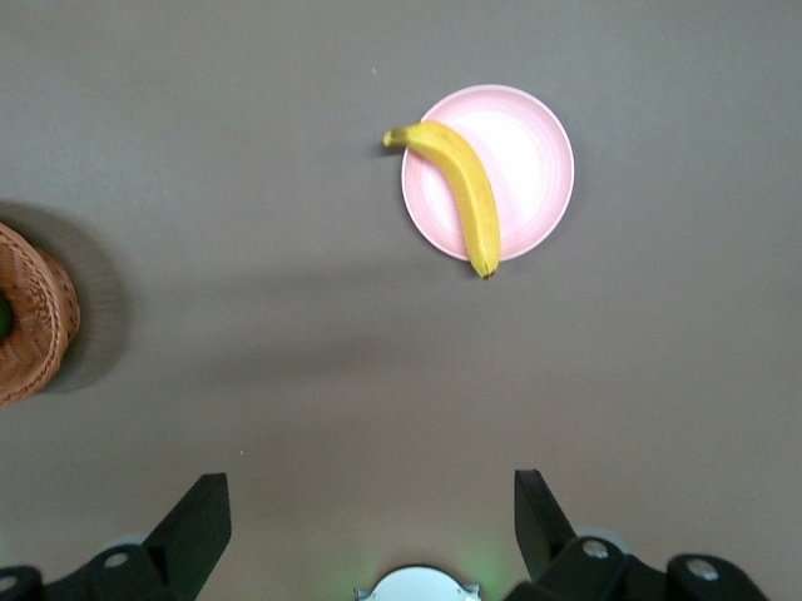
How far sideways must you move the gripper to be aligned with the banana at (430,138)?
4.4 centimetres right
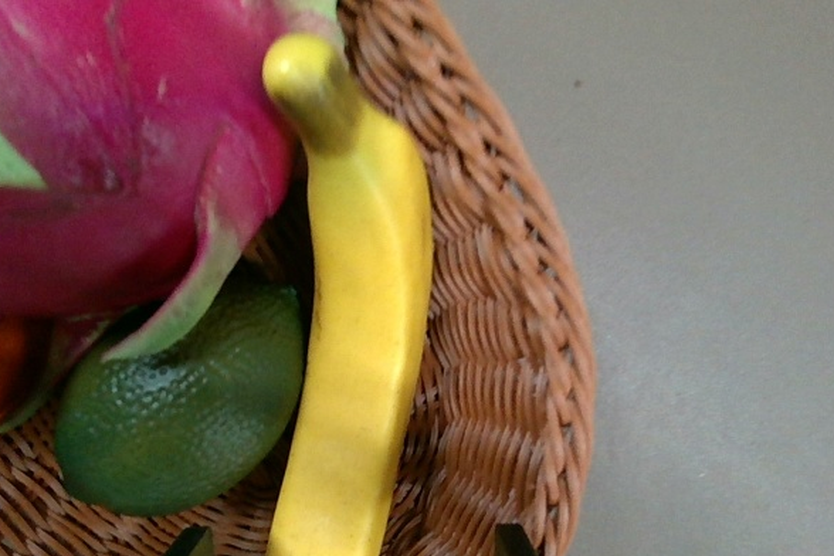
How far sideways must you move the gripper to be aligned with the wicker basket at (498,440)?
4.5 centimetres right
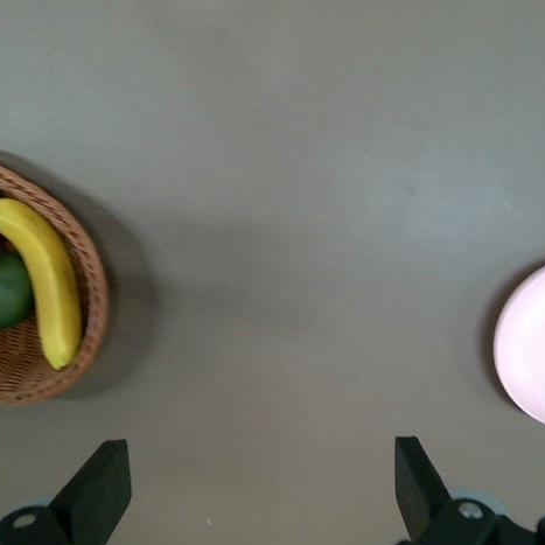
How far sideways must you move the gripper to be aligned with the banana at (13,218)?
26.8 centimetres left
